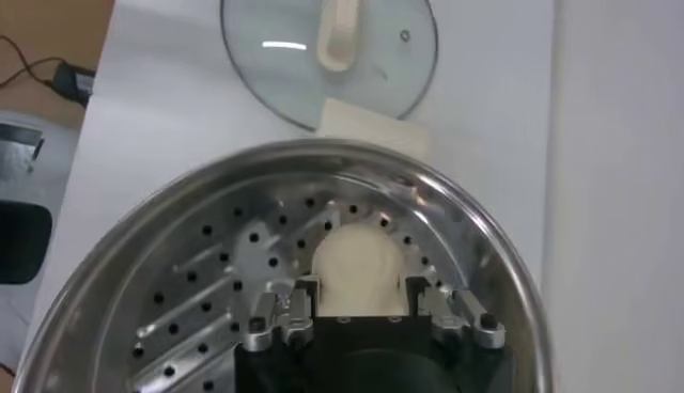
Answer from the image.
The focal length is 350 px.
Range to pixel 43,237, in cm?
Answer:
76.9 centimeters
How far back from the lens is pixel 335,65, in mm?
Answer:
433 millimeters
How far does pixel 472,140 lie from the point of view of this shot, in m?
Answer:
0.490 meters
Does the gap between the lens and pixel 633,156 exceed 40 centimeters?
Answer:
yep
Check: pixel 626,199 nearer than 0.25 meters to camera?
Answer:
nope
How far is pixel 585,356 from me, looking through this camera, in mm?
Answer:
481 millimeters
